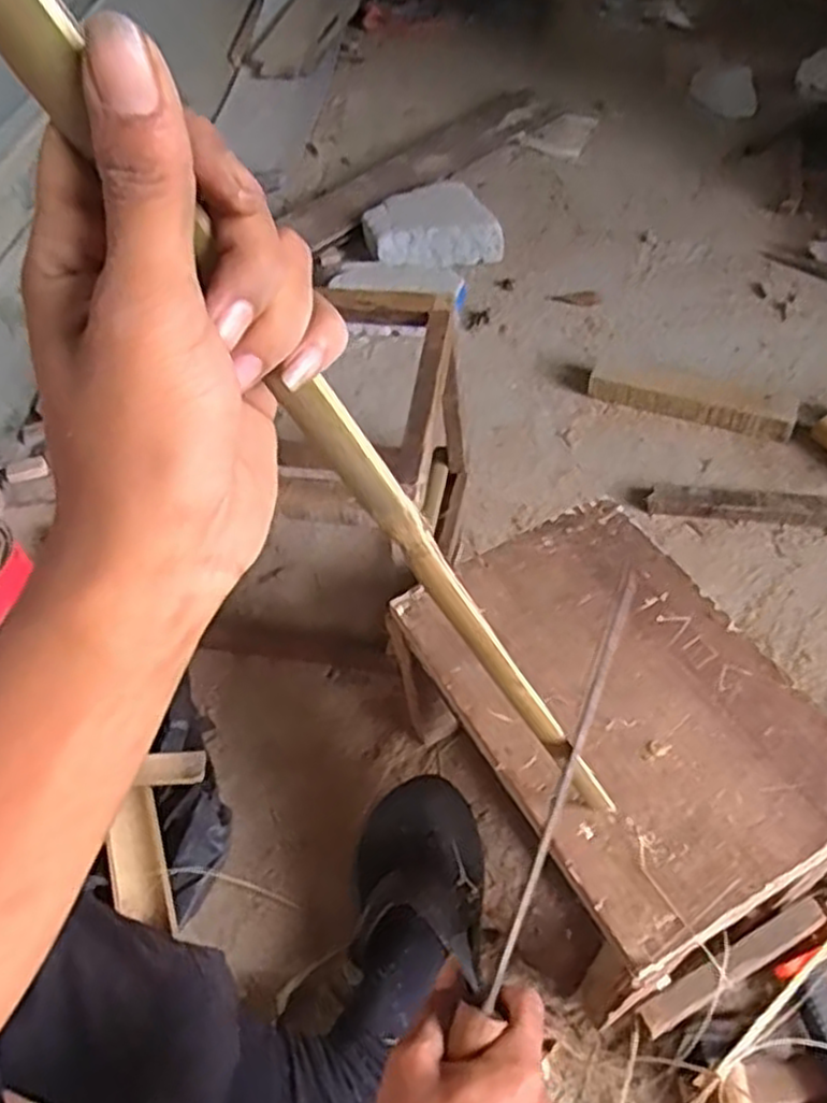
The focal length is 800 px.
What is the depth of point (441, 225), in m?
1.34
